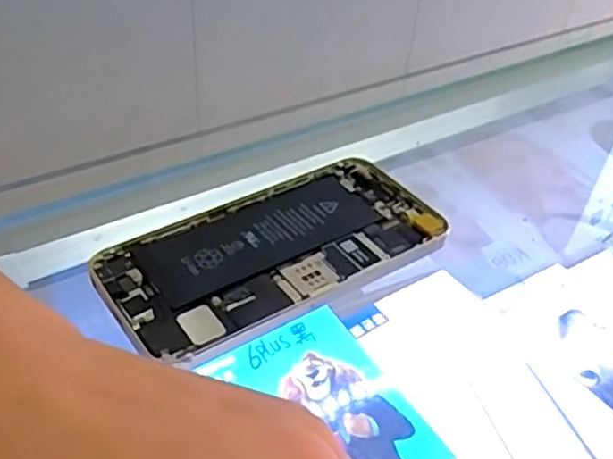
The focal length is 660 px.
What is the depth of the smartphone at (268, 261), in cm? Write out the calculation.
Edges: (118, 322), (428, 204)
Physical span across the view ≈ 12.0 cm
Span in the image = sqrt((428 - 118)^2 + (322 - 204)^2) = 332 px
Depth = focal length * physical span / span in the image = 660 * 12.0 / 332 = 23.9 cm
